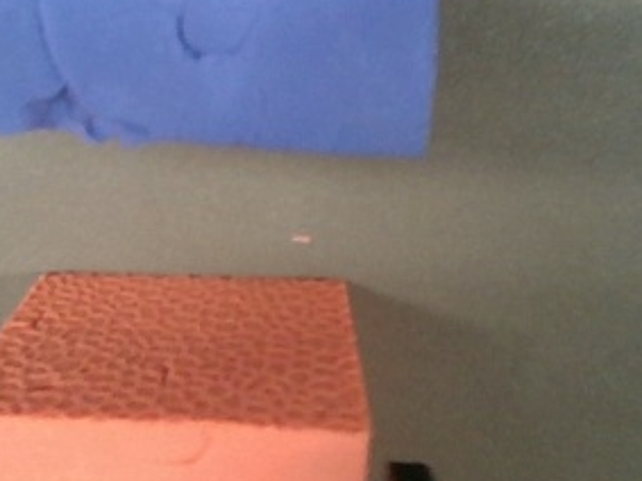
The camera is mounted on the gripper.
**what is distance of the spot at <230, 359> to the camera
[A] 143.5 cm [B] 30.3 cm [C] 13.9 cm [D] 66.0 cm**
[C]

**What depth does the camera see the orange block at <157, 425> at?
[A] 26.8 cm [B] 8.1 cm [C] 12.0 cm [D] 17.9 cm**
[C]

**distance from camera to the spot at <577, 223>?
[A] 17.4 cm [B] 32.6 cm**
[A]

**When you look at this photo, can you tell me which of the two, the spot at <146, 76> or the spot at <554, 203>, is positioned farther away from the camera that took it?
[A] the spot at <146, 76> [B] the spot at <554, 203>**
[B]

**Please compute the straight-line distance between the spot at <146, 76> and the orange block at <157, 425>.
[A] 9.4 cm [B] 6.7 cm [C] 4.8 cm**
[C]

